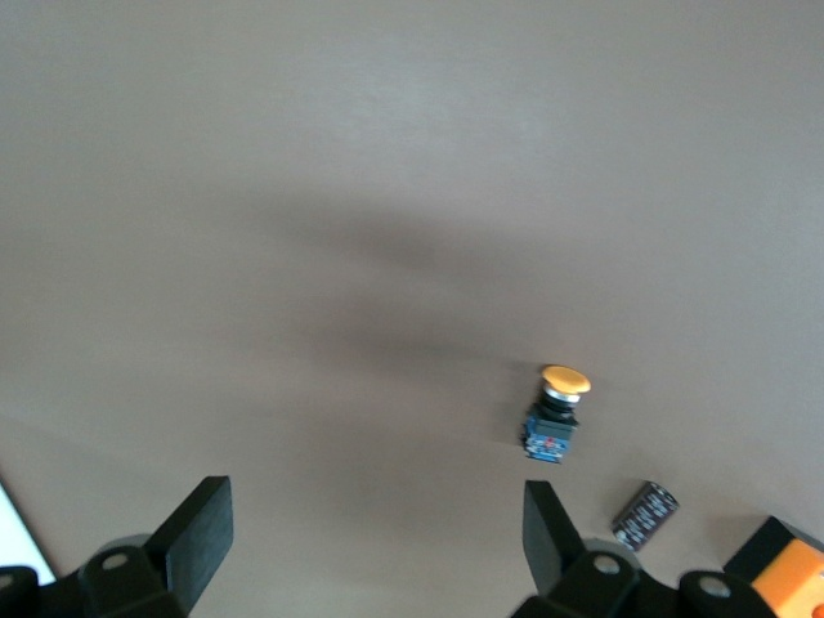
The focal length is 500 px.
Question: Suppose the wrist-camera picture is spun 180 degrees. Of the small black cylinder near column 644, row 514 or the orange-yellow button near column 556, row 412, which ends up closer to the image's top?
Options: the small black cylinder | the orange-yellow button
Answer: the small black cylinder

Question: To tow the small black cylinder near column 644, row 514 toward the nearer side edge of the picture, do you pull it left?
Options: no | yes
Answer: no

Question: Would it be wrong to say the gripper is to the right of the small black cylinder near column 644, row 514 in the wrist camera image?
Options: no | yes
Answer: yes

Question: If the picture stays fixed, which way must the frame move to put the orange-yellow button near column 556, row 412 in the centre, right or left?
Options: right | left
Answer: right

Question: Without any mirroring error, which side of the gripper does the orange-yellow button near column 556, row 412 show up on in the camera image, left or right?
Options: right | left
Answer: right

